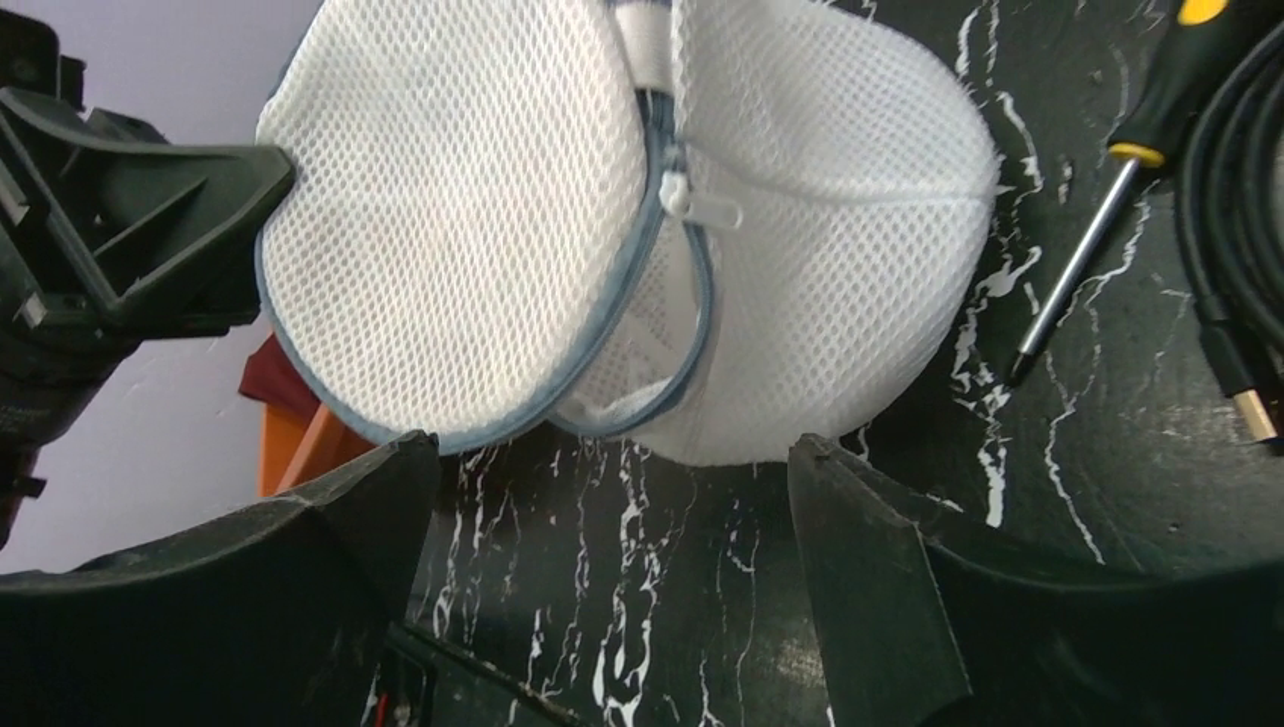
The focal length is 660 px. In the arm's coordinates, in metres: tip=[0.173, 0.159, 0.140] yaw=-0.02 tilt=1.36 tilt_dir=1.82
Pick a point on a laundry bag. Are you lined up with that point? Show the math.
Laundry bag: pixel (626, 227)
Where the gripper would land, going straight down: (913, 502)
Gap right in the picture ~ 0.006 m (as if seen from straight overhead; perspective puts the point's pixel left of the landing spot)
Gap up in the picture ~ 0.055 m
Picture right, in the arm's axes = (cos(yaw), sin(yaw)) = (cos(-0.02), sin(-0.02)) = (1.000, -0.020)
Picture up, in the arm's axes = (-sin(yaw), cos(yaw)) = (0.020, 1.000)
Move = gap right * picture right + gap up * picture up = 0.006 * (1.000, -0.020) + 0.055 * (0.020, 1.000) = (0.007, 0.055) m
New position = tip + move = (0.173, 0.159) + (0.007, 0.055) = (0.180, 0.214) m
Distance to move = sqrt(0.007**2 + 0.055**2) = 0.055 m
Lined up (within 0.02 m)? 0.055 >= 0.02, so no
